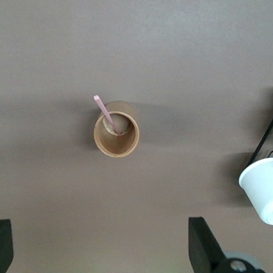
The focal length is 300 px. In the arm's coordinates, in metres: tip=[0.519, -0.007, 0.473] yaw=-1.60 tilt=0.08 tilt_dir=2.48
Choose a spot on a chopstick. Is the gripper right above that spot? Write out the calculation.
Chopstick: pixel (106, 114)
Going straight down, the gripper lands at: (125, 100)
Gap right in the image ≈ -0.029 m
Gap up in the image ≈ -0.009 m
Image right, in the arm's axes = (cos(yaw), sin(yaw)) = (cos(-1.60), sin(-1.60)) = (-0.029, -1.000)
Image up, in the arm's axes = (-sin(yaw), cos(yaw)) = (1.000, -0.029)
Move = gap right · image right + gap up · image up = -0.029 · (-0.029, -1.000) + (-0.009) · (1.000, -0.029) = (-0.008, 0.029) m
Target = tip + move = (0.519, -0.007) + (-0.008, 0.029) = (0.511, 0.022) m
Distance to move = √((-0.008)² + 0.029²) = 0.030 m
Lined up (within 0.02 m)? 0.030 ≥ 0.02, so no
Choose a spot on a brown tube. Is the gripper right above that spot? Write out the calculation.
Brown tube: pixel (114, 136)
Going straight down, the gripper lands at: (125, 100)
Gap right in the image ≈ -0.021 m
Gap up in the image ≈ -0.069 m
Image right, in the arm's axes = (cos(yaw), sin(yaw)) = (cos(-1.60), sin(-1.60)) = (-0.029, -1.000)
Image up, in the arm's axes = (-sin(yaw), cos(yaw)) = (1.000, -0.029)
Move = gap right · image right + gap up · image up = -0.021 · (-0.029, -1.000) + (-0.069) · (1.000, -0.029) = (-0.068, 0.023) m
Target = tip + move = (0.519, -0.007) + (-0.068, 0.023) = (0.451, 0.016) m
Distance to move = √((-0.068)² + 0.023²) = 0.072 m
Lined up (within 0.02 m)? 0.072 ≥ 0.02, so no
